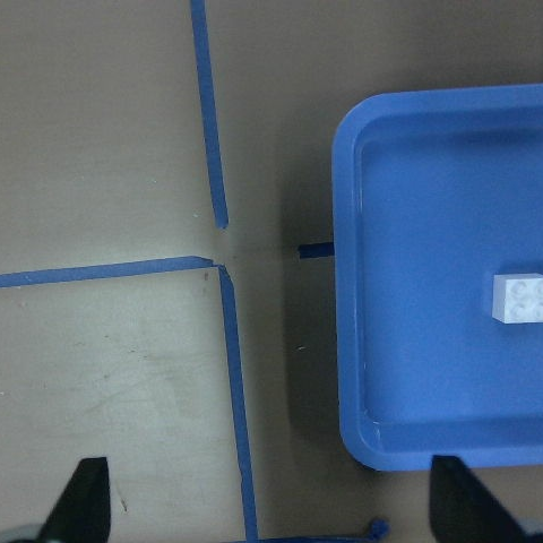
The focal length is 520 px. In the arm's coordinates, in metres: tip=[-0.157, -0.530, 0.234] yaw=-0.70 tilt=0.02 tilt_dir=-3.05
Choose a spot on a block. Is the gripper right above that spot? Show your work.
Block: at (520, 294)
Where the gripper would land: (255, 307)
Error right in the picture ≈ 0.187 m
Error up in the picture ≈ 0.010 m
Picture right, in the arm's axes = (cos(yaw), sin(yaw)) = (cos(-0.70), sin(-0.70)) = (0.765, -0.644)
Picture up, in the arm's axes = (-sin(yaw), cos(yaw)) = (0.644, 0.765)
Move = error right × picture right + error up × picture up = 0.187 × (0.765, -0.644) + 0.010 × (0.644, 0.765) = (0.149, -0.113) m
Target = tip + move = (-0.157, -0.530) + (0.149, -0.113) = (-0.008, -0.643) m
Length of the move = √(0.149² + (-0.113)²) = 0.187 m
Lined up (within 0.02 m)? 0.187 ≥ 0.02, so no
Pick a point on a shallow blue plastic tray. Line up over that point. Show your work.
Shallow blue plastic tray: at (463, 183)
Where the gripper would land: (255, 307)
Error right in the picture ≈ 0.151 m
Error up in the picture ≈ 0.089 m
Picture right, in the arm's axes = (cos(yaw), sin(yaw)) = (cos(-0.70), sin(-0.70)) = (0.765, -0.644)
Picture up, in the arm's axes = (-sin(yaw), cos(yaw)) = (0.644, 0.765)
Move = error right × picture right + error up × picture up = 0.151 × (0.765, -0.644) + 0.089 × (0.644, 0.765) = (0.173, -0.029) m
Target = tip + move = (-0.157, -0.530) + (0.173, -0.029) = (0.016, -0.559) m
Length of the move = √(0.173² + (-0.029)²) = 0.175 m
Lined up before moving (within 0.02 m)? 0.175 ≥ 0.02, so no
